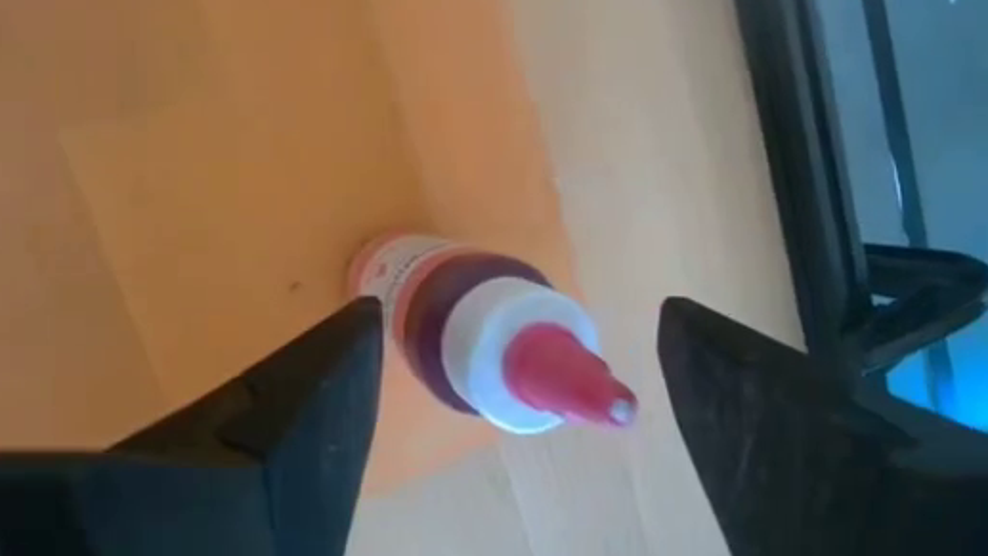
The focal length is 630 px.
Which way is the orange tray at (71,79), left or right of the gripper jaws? left
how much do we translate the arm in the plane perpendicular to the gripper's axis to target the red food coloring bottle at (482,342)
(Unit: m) 0.005 left, then 0.004 down
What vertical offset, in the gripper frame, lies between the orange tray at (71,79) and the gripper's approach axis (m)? 0.035 up
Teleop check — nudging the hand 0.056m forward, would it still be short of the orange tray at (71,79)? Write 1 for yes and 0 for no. 1
